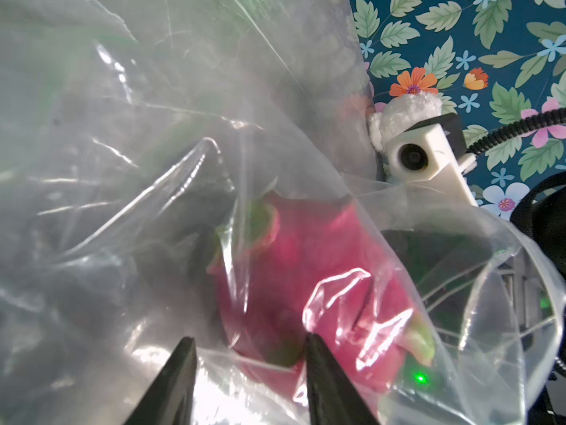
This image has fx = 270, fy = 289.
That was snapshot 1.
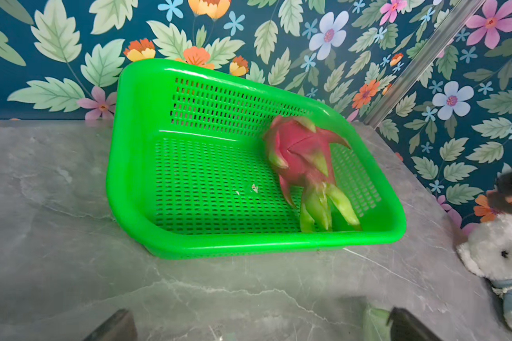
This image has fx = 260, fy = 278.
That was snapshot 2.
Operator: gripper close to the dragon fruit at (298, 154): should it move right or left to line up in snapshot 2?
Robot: right
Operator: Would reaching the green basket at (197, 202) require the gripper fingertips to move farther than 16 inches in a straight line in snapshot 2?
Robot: No
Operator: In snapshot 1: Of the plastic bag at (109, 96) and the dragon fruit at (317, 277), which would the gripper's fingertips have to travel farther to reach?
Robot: plastic bag
